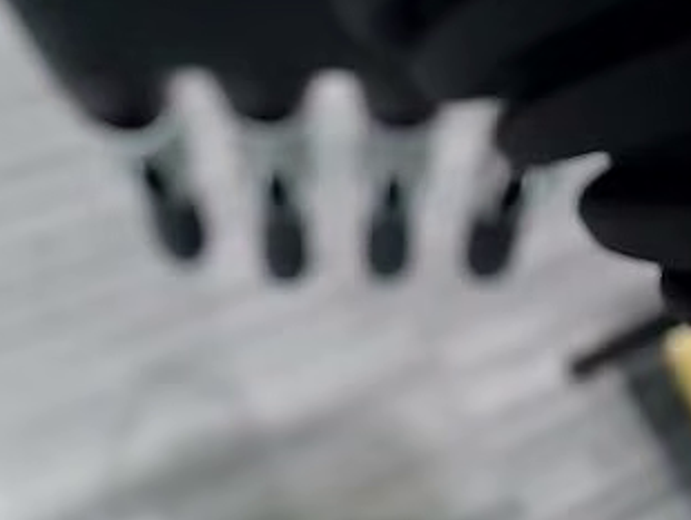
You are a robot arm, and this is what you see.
Input: What's the range from the camera to the point at (493,262), in centimetres?
Output: Approximately 17.6cm.
Input: depth of the point at (536,474)
Give it in centimetres.
Output: Approximately 52.9cm.
Input: Could you figure out which of the point at (92,41) and the point at (504,320) is farther away?
Output: The point at (504,320).
Input: From the camera, how far is the point at (257,112), in centimetres?
Output: Approximately 11.6cm.
